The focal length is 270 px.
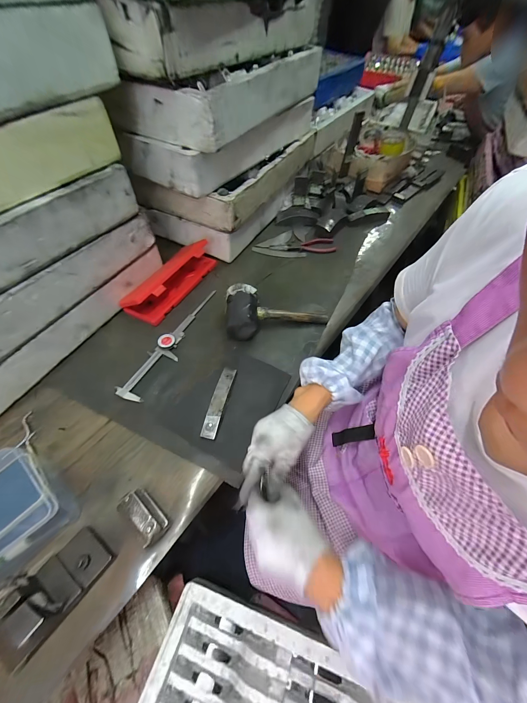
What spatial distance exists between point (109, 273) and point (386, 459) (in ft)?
1.98

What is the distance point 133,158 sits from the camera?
2.025 feet

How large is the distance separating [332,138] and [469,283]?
114.2cm

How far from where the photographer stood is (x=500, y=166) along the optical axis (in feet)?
3.42

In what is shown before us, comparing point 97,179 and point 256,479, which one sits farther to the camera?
point 97,179

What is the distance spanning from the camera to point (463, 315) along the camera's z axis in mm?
236

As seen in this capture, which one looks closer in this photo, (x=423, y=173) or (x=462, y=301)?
(x=462, y=301)

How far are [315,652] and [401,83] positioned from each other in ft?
7.86

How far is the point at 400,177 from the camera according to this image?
1.09 m

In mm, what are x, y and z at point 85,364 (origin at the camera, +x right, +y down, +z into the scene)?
(-359, 27, 542)

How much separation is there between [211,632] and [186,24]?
1.00 m

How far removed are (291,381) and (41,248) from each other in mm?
488

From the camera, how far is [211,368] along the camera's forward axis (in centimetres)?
56.0

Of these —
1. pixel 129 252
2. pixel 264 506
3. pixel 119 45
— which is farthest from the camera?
pixel 129 252

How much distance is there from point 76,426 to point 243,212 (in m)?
0.60

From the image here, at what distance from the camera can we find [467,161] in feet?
4.32

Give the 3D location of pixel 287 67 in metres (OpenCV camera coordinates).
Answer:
(0.057, -0.684, 0.646)

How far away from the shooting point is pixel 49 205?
1.359ft

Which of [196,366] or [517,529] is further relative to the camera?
[196,366]

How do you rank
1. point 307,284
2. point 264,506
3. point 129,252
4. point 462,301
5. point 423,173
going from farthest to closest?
1. point 423,173
2. point 307,284
3. point 129,252
4. point 264,506
5. point 462,301

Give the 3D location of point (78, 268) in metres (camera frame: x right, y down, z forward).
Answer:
(-0.345, -0.154, 0.501)

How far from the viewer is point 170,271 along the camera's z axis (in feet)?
2.06

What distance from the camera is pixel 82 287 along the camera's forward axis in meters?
0.52
